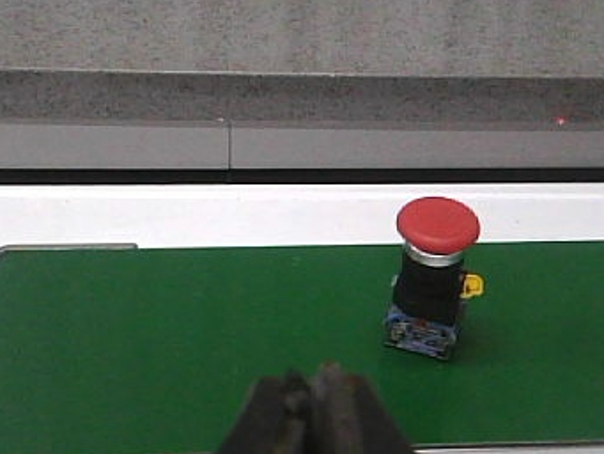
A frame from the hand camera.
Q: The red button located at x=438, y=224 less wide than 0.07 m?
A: yep
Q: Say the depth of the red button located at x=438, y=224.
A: ~40.4 cm
